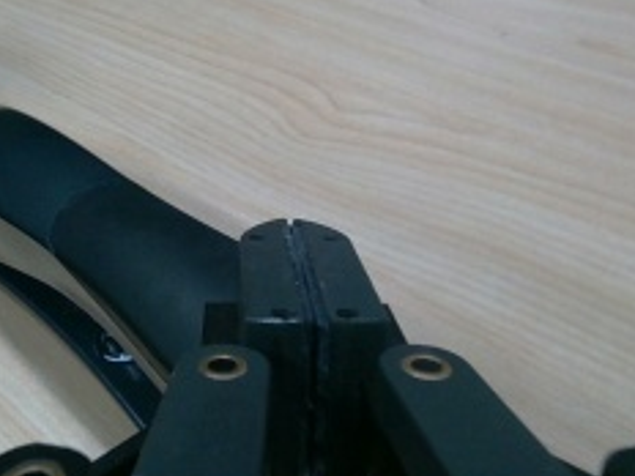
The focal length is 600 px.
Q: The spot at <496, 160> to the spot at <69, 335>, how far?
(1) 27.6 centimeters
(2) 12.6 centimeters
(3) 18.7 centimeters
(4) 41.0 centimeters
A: 3
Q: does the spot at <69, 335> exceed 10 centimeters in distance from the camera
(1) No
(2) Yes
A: 2
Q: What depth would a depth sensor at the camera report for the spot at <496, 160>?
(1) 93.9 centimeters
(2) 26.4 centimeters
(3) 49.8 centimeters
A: 2
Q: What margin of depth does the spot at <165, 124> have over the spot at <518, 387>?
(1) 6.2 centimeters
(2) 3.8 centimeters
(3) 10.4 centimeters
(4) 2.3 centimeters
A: 3
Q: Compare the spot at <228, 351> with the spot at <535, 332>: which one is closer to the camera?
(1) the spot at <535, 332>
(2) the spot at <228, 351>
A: 2
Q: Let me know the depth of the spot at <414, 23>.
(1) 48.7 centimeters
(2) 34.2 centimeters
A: 2
